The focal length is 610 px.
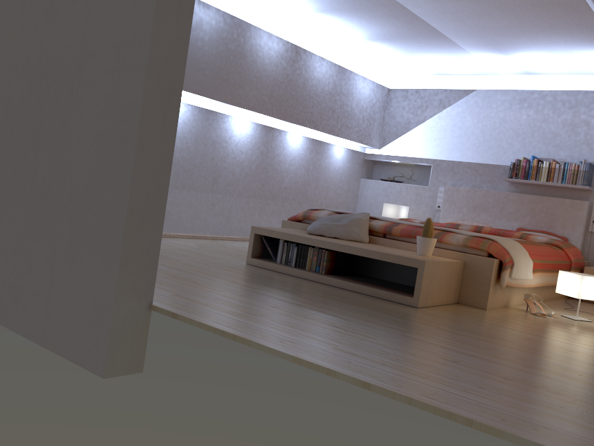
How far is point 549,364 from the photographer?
2847mm

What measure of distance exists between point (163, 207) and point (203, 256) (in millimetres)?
2142

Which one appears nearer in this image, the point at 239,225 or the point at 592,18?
the point at 592,18

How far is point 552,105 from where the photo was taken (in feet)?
23.1

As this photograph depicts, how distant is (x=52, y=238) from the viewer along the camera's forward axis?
2.97 meters

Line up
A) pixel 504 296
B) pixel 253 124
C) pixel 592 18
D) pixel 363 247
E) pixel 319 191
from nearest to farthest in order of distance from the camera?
1. pixel 363 247
2. pixel 504 296
3. pixel 592 18
4. pixel 253 124
5. pixel 319 191

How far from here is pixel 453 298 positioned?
434 cm

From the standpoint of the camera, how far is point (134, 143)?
2.63 meters

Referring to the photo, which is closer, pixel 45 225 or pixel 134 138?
pixel 134 138

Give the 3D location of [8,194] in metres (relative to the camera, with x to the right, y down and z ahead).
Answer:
(-1.56, -0.16, 3.26)

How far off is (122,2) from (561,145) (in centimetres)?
565

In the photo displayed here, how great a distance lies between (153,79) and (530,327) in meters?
2.72

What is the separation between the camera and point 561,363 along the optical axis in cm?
290

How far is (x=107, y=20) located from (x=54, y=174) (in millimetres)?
798

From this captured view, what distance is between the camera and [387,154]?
827 centimetres

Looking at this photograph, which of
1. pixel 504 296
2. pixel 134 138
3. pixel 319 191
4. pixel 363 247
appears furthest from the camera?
pixel 319 191

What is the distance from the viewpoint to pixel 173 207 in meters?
5.89

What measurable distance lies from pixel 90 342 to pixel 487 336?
204cm

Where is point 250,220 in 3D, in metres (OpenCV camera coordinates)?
(-0.52, -0.03, 6.81)

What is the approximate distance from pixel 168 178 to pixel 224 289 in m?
0.95

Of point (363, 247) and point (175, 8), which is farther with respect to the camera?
point (363, 247)

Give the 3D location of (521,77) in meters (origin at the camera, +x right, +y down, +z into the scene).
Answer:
(2.64, -1.71, 7.26)

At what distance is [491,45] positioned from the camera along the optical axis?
6.22 metres
